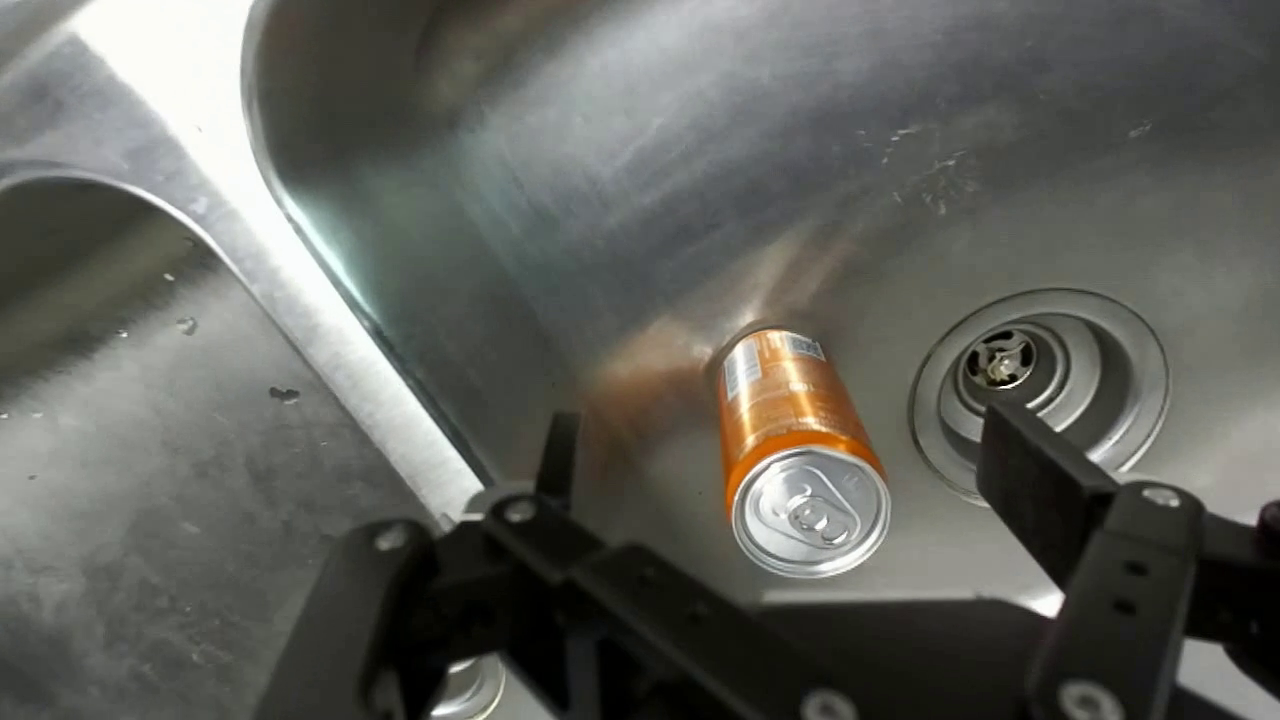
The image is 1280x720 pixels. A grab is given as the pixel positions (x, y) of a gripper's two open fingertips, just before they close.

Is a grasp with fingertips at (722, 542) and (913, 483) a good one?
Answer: Yes

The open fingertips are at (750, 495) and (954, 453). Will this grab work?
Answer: No

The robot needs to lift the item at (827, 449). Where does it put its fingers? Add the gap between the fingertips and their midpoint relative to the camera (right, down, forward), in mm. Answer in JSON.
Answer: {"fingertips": [[698, 487], [900, 446]], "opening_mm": 77, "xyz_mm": [57, 44, 276]}

